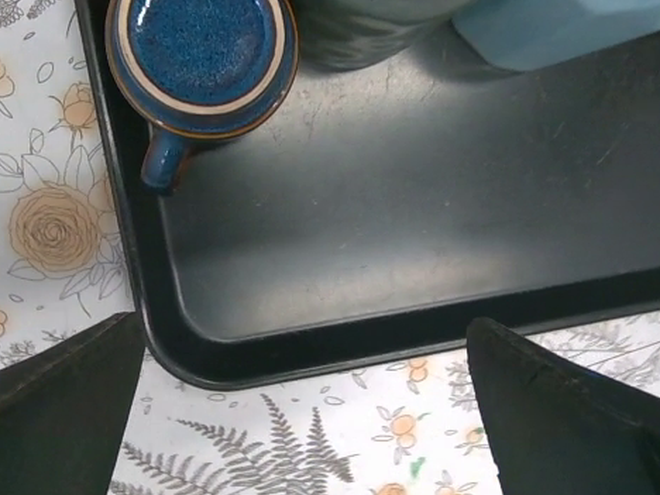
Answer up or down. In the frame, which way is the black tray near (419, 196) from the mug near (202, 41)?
Down.

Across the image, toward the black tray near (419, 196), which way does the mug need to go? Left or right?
Right.

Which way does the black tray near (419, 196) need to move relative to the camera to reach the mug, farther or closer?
Closer.

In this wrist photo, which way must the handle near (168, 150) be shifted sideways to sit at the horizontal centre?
Right.

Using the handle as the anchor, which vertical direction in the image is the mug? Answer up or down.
Up.

